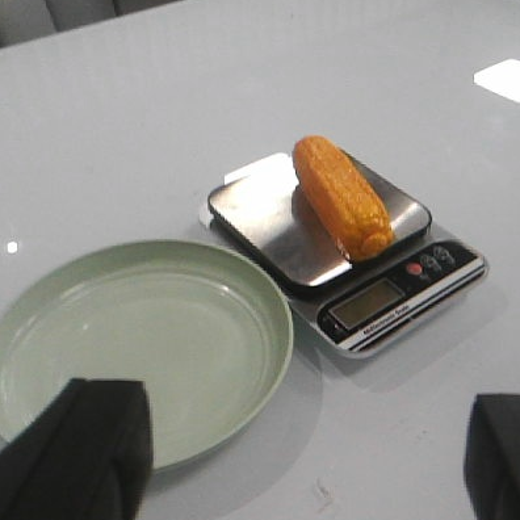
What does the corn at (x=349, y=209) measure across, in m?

0.044 m, roughly.

